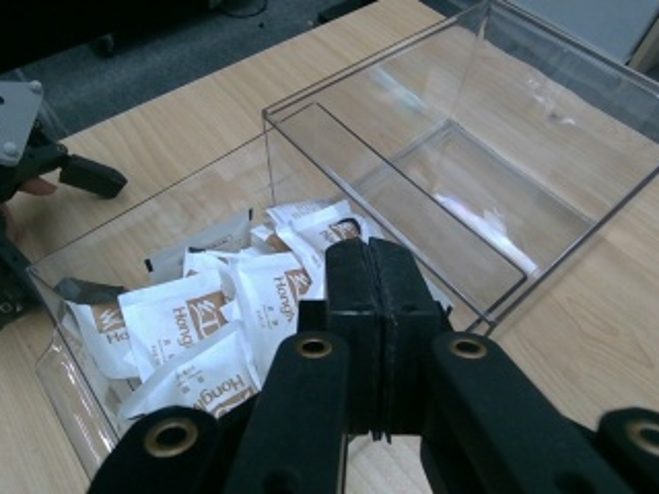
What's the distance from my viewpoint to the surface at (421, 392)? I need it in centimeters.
~8.1cm
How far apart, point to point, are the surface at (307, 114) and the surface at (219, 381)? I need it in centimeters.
~14.4cm
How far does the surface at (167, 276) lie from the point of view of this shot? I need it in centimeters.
~24.7cm
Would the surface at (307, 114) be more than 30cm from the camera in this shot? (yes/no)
No
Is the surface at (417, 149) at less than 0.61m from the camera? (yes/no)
Yes
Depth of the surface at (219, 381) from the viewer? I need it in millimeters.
~196mm
